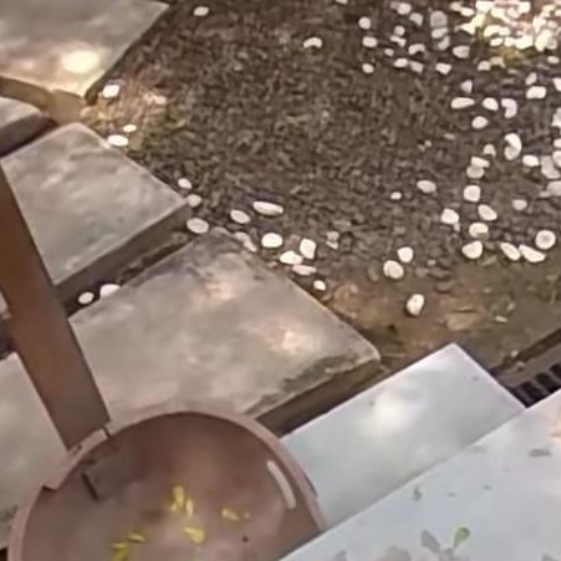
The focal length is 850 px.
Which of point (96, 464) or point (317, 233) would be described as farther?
point (317, 233)

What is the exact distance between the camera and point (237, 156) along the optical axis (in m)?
2.080

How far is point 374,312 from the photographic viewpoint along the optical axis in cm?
176.8

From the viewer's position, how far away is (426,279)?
1.804m

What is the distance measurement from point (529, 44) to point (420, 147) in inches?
15.15

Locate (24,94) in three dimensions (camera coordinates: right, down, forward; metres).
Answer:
(-0.652, -0.472, 2.232)

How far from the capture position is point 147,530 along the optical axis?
133.1 centimetres

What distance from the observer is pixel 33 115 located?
7.254ft

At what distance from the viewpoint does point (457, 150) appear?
6.410ft

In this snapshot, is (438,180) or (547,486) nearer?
(547,486)

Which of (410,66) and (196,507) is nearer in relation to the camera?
(196,507)

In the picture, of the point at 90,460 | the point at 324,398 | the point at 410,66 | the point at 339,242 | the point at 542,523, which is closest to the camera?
the point at 542,523

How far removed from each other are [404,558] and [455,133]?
3.715 ft

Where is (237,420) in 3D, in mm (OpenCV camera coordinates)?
(-66, 219, 1328)

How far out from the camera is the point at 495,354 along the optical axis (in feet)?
5.240

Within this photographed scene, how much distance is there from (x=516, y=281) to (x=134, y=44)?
4.000 ft

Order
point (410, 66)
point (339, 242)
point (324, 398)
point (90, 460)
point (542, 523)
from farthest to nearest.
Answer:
point (410, 66) > point (339, 242) > point (324, 398) > point (90, 460) > point (542, 523)

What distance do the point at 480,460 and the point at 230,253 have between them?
82.8 cm

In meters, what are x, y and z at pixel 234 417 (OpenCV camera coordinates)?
(-0.071, 0.214, 1.325)

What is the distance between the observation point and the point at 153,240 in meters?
1.932

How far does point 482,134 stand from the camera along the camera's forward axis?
1966 millimetres

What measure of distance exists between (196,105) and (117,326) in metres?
0.687

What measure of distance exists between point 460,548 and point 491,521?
2.34 inches
